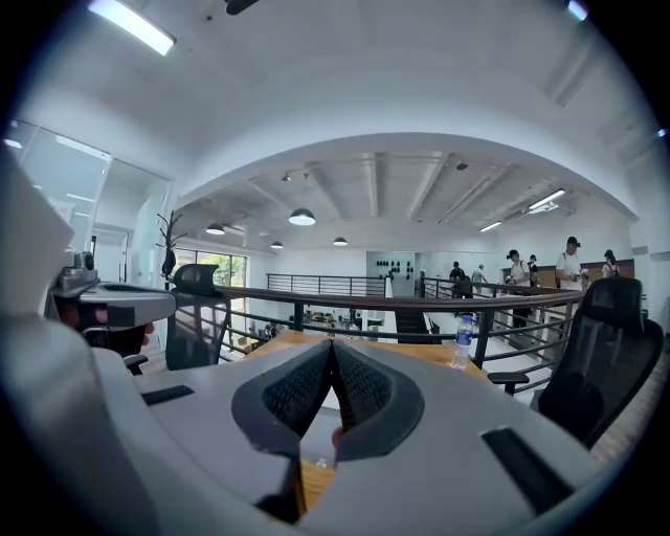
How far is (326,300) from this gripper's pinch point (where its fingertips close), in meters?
0.937

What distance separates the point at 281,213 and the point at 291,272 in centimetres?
262.3

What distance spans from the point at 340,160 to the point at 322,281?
4.753m

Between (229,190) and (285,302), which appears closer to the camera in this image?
(285,302)

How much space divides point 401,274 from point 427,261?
3.856ft

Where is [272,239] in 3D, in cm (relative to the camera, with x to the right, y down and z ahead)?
(-268.8, -110.7, 636.8)

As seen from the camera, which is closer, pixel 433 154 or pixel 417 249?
pixel 433 154

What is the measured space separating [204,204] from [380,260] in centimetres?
678.8

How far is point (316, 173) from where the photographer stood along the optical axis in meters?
3.600

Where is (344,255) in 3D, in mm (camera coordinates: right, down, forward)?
(356, -384, 6426)

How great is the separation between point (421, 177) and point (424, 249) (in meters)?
2.880

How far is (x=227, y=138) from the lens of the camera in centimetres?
143.2

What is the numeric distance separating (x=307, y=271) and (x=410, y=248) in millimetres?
4326

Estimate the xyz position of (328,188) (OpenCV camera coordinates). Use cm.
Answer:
(-24.2, -229.4, 446.3)

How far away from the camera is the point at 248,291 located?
1.219 metres

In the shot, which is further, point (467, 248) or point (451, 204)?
point (467, 248)

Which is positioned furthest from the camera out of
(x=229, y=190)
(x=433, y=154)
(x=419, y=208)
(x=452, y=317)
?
(x=419, y=208)

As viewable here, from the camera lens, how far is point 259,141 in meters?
1.247

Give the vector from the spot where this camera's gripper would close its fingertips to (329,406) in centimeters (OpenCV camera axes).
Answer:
(-1.0, 28.8, 19.9)

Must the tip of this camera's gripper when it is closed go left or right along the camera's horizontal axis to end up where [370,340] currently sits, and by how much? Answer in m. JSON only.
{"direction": "right", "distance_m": 0.210}

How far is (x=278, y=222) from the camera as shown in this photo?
246.41 inches

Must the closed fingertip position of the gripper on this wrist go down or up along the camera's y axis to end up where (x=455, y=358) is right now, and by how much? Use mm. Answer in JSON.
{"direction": "down", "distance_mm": 340}

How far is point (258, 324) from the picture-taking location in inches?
234.01

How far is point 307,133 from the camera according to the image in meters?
1.095

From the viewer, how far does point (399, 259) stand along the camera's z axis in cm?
599.2

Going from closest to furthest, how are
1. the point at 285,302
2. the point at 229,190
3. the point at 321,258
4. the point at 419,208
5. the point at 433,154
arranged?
the point at 285,302
the point at 433,154
the point at 229,190
the point at 419,208
the point at 321,258

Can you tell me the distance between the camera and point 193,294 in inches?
27.41
